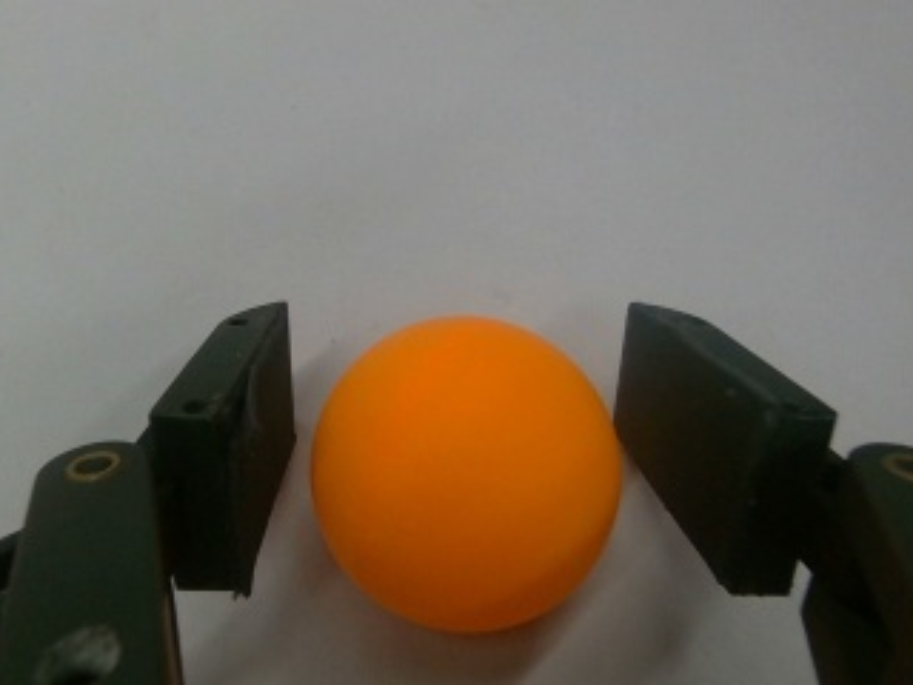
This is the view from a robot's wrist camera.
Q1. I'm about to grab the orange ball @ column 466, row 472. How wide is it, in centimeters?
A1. ~3.8cm

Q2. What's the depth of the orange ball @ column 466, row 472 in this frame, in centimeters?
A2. ~7.0cm

